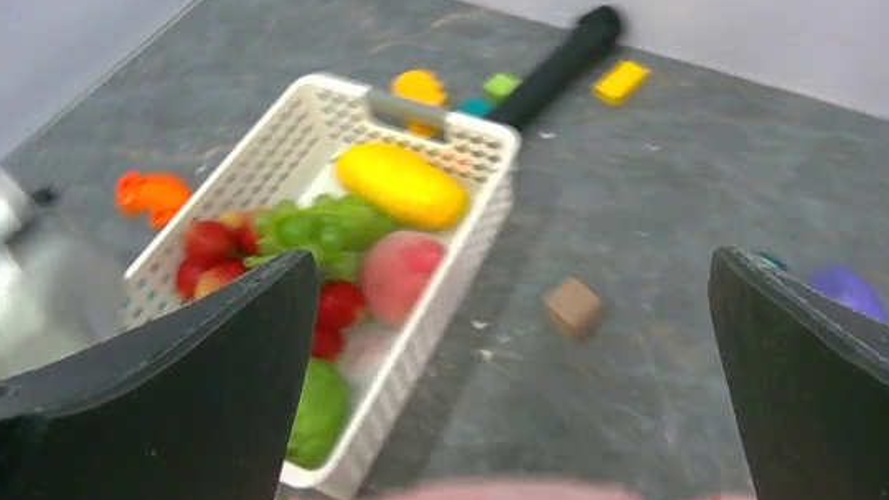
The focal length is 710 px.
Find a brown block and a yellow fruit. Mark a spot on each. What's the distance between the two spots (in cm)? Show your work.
Brown block: at (574, 307), depth ≈ 52.3 cm
Yellow fruit: at (401, 183), depth ≈ 57.7 cm
Offset across the image ≈ 16.3 cm
Depth offset = 57.7 − 52.3 = 5.4 cm
Distance = √(offset across the image² + depth offset²) = √(16.3² + 5.4²) = 17.2 cm
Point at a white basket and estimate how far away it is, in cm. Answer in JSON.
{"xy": [475, 228], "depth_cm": 51.8}
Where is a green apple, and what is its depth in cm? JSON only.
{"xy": [319, 410], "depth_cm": 44.6}
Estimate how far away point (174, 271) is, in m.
0.526
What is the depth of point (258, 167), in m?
0.584
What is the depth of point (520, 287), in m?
0.567
